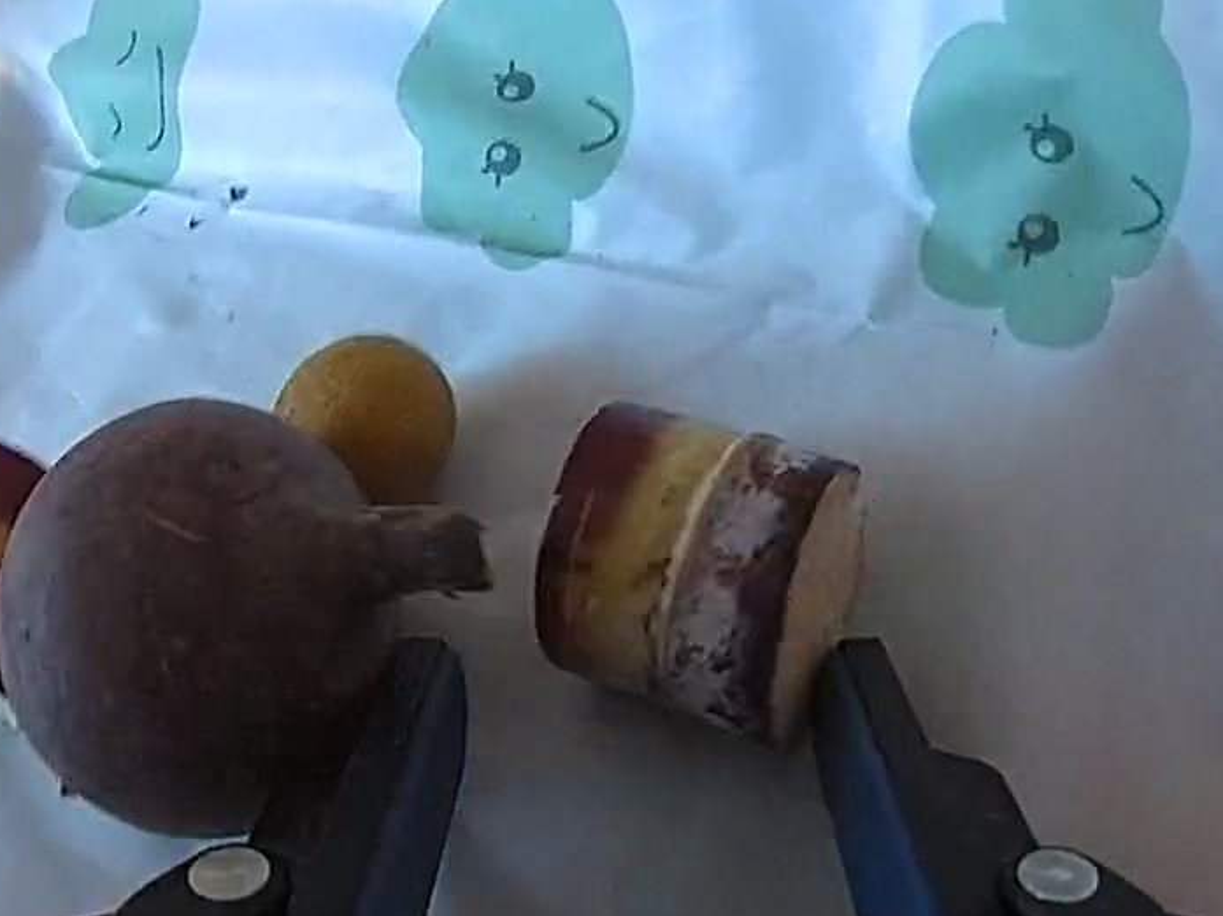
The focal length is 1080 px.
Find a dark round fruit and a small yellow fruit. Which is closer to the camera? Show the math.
Dark round fruit: at (200, 632), depth: about 9.6 cm
Small yellow fruit: at (371, 416), depth: about 14.3 cm
Depths: 9.6 < 14.3
Closer: dark round fruit
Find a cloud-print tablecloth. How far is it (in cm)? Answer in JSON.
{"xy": [797, 62], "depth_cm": 16.8}
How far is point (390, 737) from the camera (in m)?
0.098
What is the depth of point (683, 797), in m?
0.120
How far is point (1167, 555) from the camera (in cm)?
12.9
